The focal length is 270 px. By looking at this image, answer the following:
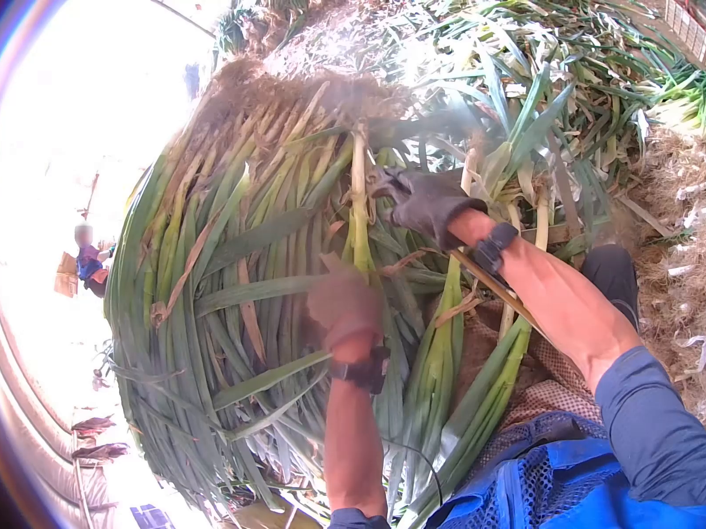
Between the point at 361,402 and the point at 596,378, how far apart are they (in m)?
0.27

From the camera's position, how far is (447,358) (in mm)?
414

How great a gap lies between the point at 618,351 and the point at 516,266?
0.467ft

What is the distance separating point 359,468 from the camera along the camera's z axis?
9.95 inches

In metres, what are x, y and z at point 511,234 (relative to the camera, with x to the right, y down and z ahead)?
(0.160, -0.032, 0.240)

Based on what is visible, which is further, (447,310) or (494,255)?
(447,310)

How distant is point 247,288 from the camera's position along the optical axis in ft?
1.34

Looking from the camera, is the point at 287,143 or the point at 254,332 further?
the point at 287,143

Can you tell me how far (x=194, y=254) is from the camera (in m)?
0.38

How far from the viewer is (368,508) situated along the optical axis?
8.80 inches

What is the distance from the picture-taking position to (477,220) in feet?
0.87

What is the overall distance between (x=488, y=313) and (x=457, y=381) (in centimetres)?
13.8

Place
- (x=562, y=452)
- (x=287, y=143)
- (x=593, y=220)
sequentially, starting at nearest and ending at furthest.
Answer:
(x=562, y=452) < (x=287, y=143) < (x=593, y=220)

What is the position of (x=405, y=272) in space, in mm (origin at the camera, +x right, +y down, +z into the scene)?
(88, 14, 454)

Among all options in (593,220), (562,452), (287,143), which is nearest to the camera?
(562,452)

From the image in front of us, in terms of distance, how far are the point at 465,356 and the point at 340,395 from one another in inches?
9.30

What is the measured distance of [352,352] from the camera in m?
0.32

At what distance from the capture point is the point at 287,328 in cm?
43.0

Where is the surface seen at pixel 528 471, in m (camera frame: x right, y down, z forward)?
(0.171, 0.218, 0.171)

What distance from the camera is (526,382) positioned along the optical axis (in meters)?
0.40

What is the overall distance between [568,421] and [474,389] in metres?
0.17

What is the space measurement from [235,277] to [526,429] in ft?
1.71

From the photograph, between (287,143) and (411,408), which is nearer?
(411,408)
